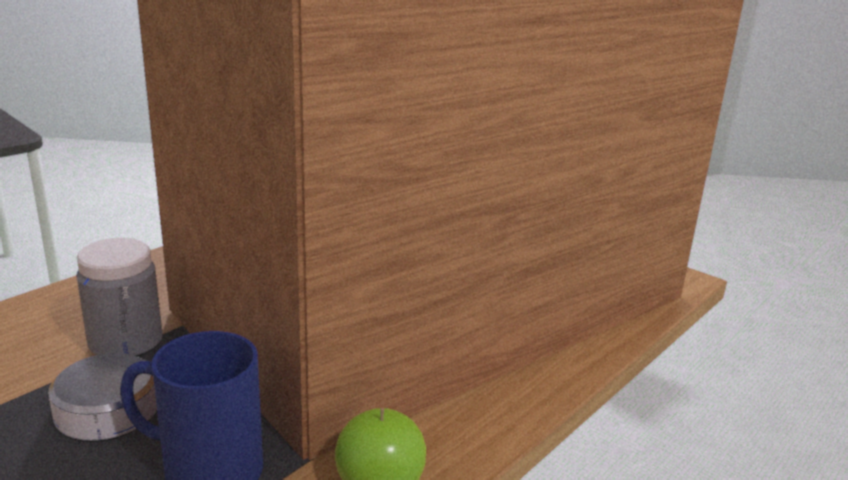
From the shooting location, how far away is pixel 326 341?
60.4 cm

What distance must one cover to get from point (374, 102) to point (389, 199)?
7.8cm

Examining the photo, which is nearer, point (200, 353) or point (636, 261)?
point (200, 353)

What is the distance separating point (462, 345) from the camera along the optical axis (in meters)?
0.707

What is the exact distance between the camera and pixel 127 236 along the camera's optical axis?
2.465m

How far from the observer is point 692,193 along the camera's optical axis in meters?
0.851

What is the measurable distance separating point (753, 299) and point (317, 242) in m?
2.008

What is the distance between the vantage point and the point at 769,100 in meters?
3.106

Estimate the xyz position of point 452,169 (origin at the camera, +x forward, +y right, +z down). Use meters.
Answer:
(0.619, 0.022, -0.055)

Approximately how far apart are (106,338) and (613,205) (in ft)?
1.629

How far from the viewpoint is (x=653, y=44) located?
0.716m

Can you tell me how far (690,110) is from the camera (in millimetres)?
790

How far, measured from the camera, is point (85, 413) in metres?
0.633

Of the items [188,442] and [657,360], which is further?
[657,360]

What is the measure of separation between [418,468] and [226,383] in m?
0.155

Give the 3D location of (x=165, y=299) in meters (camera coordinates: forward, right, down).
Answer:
(0.866, -0.282, 0.065)

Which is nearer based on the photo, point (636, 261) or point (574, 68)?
point (574, 68)
